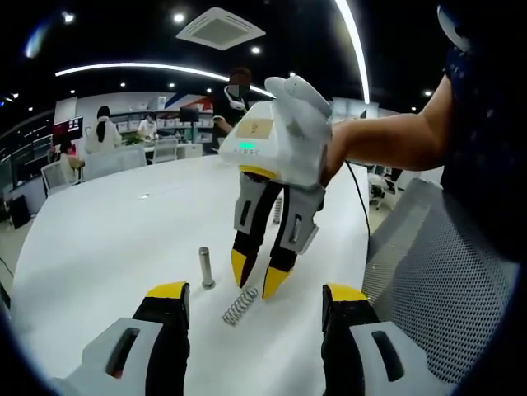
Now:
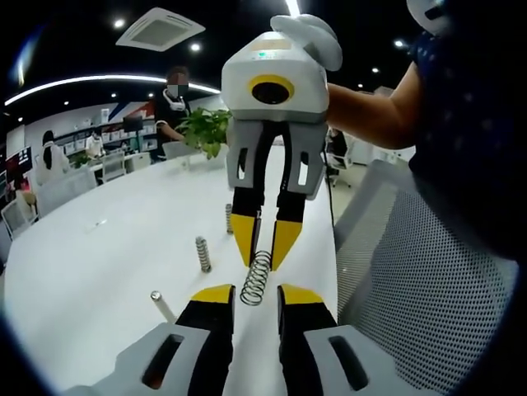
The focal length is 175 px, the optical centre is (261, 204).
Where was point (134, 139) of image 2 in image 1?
[189, 130]
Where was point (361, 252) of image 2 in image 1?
[390, 260]
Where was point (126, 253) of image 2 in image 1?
[176, 221]
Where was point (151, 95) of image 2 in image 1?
[209, 90]
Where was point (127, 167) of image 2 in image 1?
[178, 154]
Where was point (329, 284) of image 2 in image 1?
[358, 280]
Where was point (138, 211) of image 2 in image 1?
[192, 191]
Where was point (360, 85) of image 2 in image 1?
[413, 108]
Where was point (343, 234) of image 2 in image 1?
[378, 244]
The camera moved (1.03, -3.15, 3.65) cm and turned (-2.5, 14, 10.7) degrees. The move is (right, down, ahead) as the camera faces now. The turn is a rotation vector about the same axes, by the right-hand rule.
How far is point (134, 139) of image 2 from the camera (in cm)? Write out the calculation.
Same point in image 1: (189, 130)
Lens distortion: too large to triangulate
Depth ≈ 288.2 cm
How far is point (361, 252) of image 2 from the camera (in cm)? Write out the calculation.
Same point in image 1: (390, 260)
Lens distortion: too large to triangulate
Depth ≈ 24.8 cm
